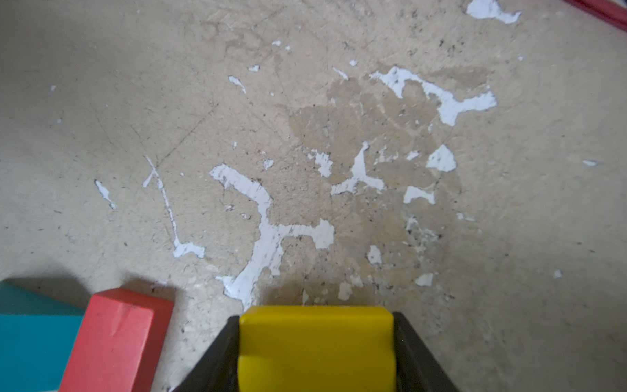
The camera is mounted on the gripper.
How far into the scene is the red block at column 113, row 346, counting from the camera? 9.4 cm or so.
In this picture, how far from the camera is the yellow block at column 316, row 353? Roughly 8.2 cm from the viewpoint.
Camera-to-spot at pixel column 323, row 10 range? Roughly 14.2 cm.
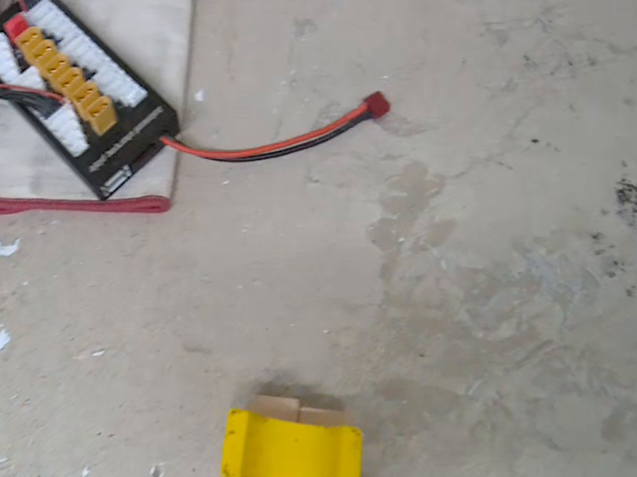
How far into the scene is the spot at pixel column 28, row 207, counting from the camera? 30.5 cm or so.
In this picture, how far from the camera is the spot at pixel column 84, row 81? Roughly 31.5 cm from the viewpoint.
Camera-to-spot at pixel column 146, row 160 range? Roughly 31.7 cm.
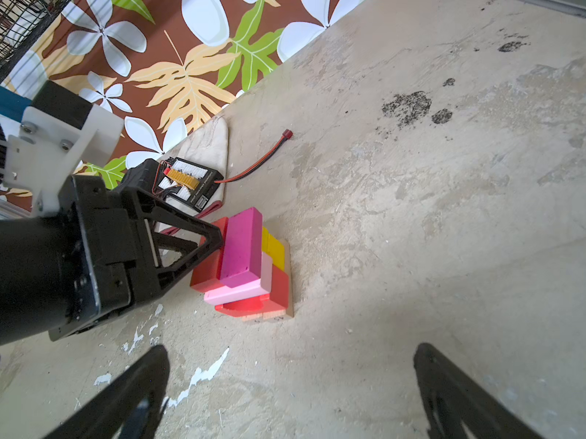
How far into the scene is the glove at column 211, row 145, counting from the camera? 47.2 cm or so.
In this picture, how far from the camera is the tower at column 247, row 266? Roughly 18.3 cm from the viewpoint.
Camera-to-spot at pixel column 456, row 263 range? Roughly 18.4 cm.
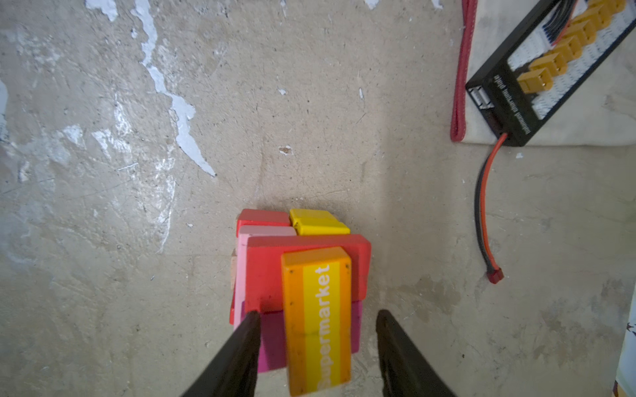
How far into the scene is the magenta block at column 272, row 339, counting from the camera? 10.5 cm or so.
In this picture, how far from the camera is the tower at column 298, row 275? Roughly 9.0 cm from the viewpoint.
Camera-to-spot at pixel column 340, row 371 range? Roughly 10.1 cm.
